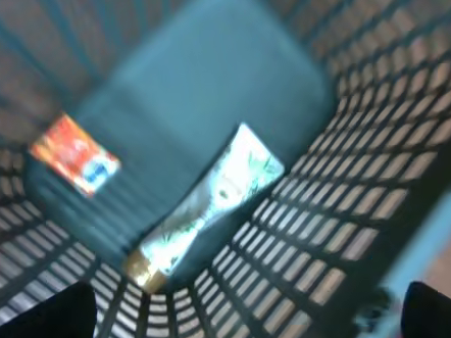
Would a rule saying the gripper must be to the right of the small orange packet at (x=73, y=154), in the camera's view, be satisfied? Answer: yes
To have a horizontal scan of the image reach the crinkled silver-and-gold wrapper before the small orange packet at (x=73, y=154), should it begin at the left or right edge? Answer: right
